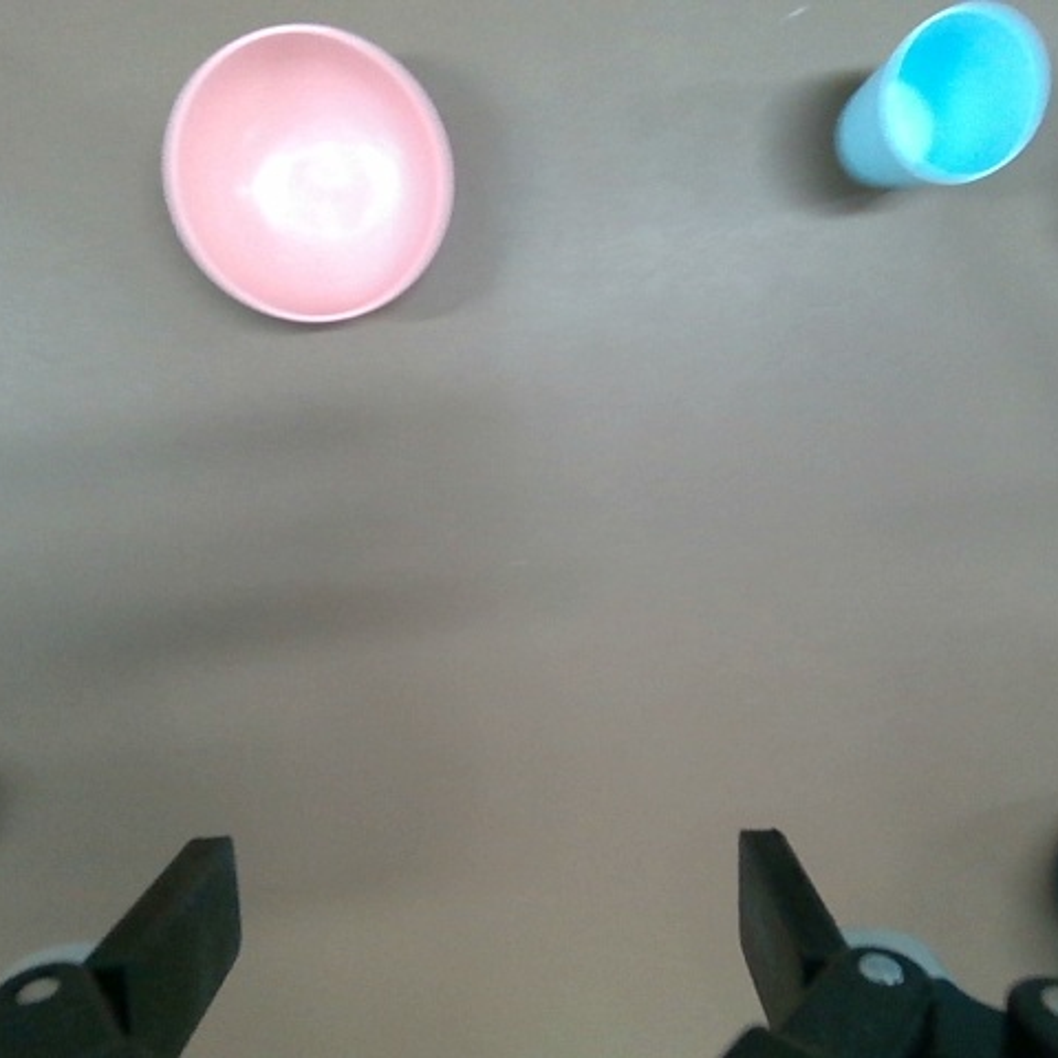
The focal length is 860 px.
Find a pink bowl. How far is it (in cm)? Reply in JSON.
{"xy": [309, 166], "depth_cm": 44.2}
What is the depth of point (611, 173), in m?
0.47
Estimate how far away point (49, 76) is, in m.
0.44
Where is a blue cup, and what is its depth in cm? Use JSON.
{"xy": [951, 109], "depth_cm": 45.0}
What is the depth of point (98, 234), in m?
0.46
